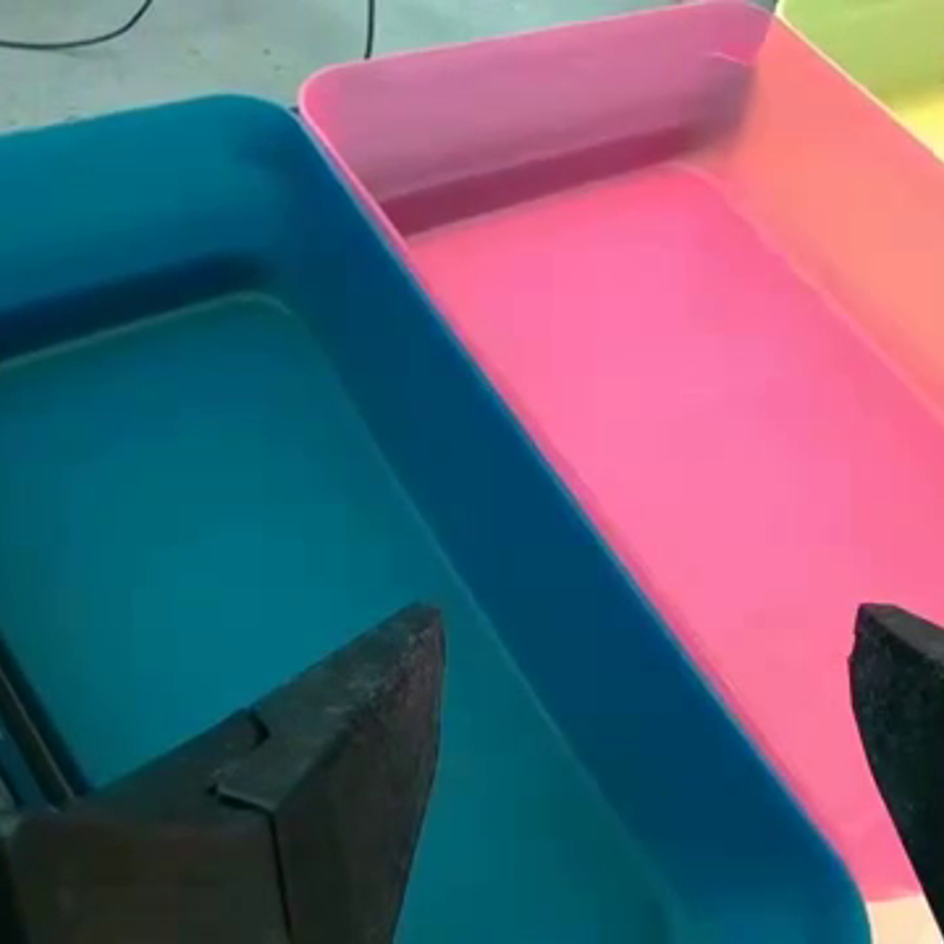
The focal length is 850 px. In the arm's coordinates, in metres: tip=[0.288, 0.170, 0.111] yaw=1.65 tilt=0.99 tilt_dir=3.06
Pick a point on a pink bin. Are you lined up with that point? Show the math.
Pink bin: at (845, 407)
Where the gripper would land if lowered straight down: (492, 842)
Offset right in the image ≈ 0.120 m
Offset up in the image ≈ 0.152 m
Image right, in the arm's axes = (cos(yaw), sin(yaw)) = (cos(1.65), sin(1.65)) = (-0.079, 0.997)
Image up, in the arm's axes = (-sin(yaw), cos(yaw)) = (-0.997, -0.079)
Move = offset right × image right + offset up × image up = 0.120 × (-0.079, 0.997) + 0.152 × (-0.997, -0.079) = (-0.161, 0.108) m
New position = tip + move = (0.288, 0.170) + (-0.161, 0.108) = (0.127, 0.278) m
Distance to move = √((-0.161)² + 0.108²) = 0.194 m
Lined up (within 0.02 m)? 0.194 ≥ 0.02, so no
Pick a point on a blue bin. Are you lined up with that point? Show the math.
Blue bin: at (221, 460)
Where the gripper would land if lowered straight down: (492, 842)
Offset right in the image ≈ -0.083 m
Offset up in the image ≈ 0.099 m
Image right, in the arm's axes = (cos(yaw), sin(yaw)) = (cos(1.65), sin(1.65)) = (-0.079, 0.997)
Image up, in the arm's axes = (-sin(yaw), cos(yaw)) = (-0.997, -0.079)
Move = offset right × image right + offset up × image up = -0.083 × (-0.079, 0.997) + 0.099 × (-0.997, -0.079) = (-0.092, -0.091) m
New position = tip + move = (0.288, 0.170) + (-0.092, -0.091) = (0.196, 0.079) m
Distance to move = √((-0.092)² + (-0.091)²) = 0.129 m
Lined up (within 0.02 m)? 0.129 ≥ 0.02, so no
